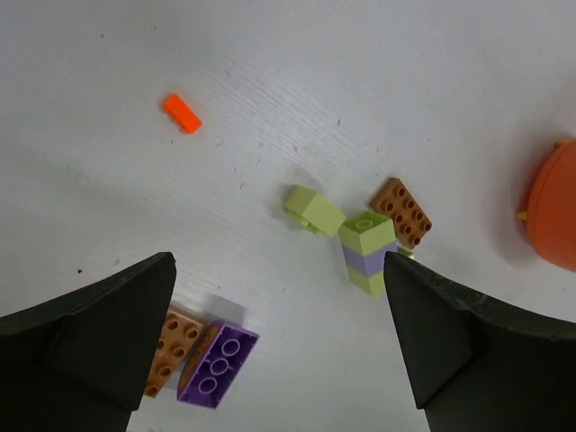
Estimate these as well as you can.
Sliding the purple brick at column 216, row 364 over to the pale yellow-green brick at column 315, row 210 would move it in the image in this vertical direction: up.
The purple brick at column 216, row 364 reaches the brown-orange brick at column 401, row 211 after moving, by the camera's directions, 14.9 cm to the right, 11.2 cm up and 4.6 cm forward.
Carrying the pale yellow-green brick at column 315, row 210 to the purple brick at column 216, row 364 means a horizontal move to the left in the frame.
